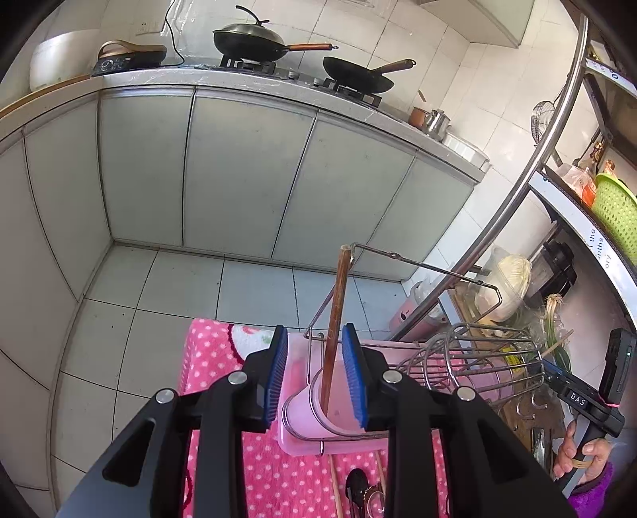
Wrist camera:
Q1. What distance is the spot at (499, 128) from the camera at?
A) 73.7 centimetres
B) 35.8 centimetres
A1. A) 73.7 centimetres

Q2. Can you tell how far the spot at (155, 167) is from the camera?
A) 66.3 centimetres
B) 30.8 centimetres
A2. A) 66.3 centimetres

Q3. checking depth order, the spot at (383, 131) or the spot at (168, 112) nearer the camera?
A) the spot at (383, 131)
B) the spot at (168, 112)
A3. B) the spot at (168, 112)

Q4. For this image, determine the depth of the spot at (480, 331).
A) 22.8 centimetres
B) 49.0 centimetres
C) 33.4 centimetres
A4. B) 49.0 centimetres

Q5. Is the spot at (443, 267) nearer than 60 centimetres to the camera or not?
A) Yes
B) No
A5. B) No

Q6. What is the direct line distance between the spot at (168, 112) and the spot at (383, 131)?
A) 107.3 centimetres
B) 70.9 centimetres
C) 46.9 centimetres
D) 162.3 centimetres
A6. B) 70.9 centimetres

